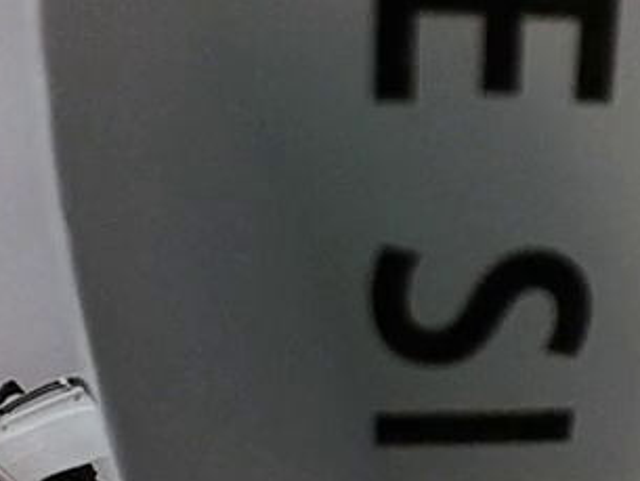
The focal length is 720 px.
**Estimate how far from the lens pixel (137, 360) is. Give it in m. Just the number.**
0.054

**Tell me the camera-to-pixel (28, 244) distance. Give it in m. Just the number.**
0.699

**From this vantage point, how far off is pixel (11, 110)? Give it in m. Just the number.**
0.671

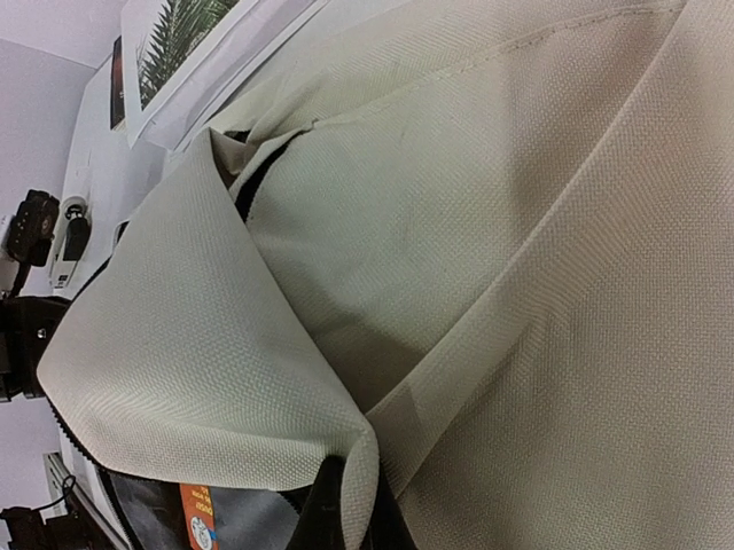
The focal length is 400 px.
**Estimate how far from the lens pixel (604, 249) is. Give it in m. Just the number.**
0.107

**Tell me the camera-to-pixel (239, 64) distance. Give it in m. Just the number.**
0.237

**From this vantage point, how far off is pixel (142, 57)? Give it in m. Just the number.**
0.268

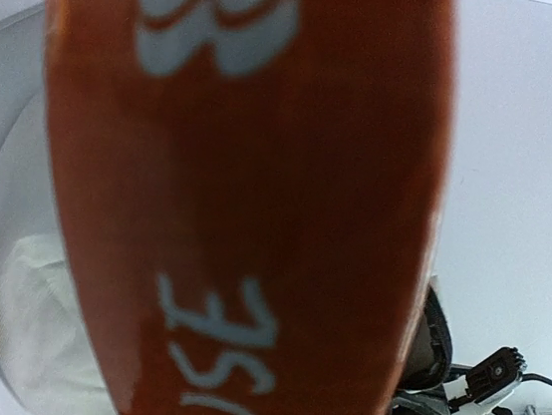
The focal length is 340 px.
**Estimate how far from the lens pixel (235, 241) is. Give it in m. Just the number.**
0.056

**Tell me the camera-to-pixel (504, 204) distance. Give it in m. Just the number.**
0.629

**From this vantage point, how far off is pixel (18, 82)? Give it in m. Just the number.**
0.142

